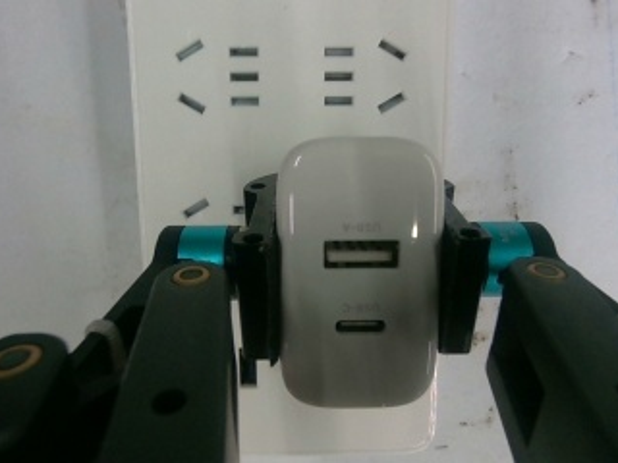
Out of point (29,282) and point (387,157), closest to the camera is point (387,157).
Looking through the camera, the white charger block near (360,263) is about 3.3 inches away.
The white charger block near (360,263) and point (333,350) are 0.8 inches apart.
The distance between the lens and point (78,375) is 2.4 inches.
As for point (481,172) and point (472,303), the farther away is point (481,172).
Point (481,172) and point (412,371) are 3.3 inches apart.
